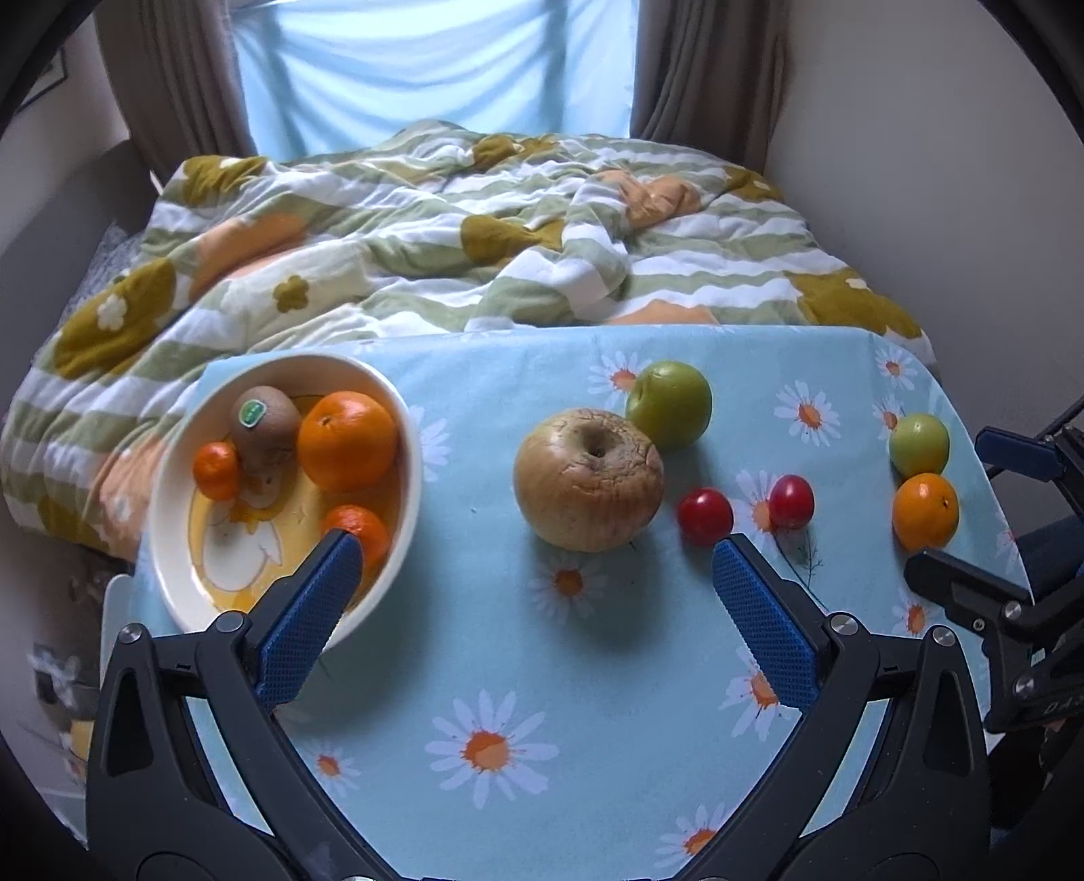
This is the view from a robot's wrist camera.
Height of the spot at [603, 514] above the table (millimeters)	55
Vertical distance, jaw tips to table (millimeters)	93
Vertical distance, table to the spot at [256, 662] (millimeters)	149
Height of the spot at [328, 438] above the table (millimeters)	53
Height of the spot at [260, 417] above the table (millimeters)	45
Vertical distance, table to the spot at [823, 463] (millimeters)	0
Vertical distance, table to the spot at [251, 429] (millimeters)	43
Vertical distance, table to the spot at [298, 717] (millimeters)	0
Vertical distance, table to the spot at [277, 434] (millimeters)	36
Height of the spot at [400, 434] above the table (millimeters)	32
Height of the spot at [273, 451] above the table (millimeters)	32
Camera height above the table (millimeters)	221
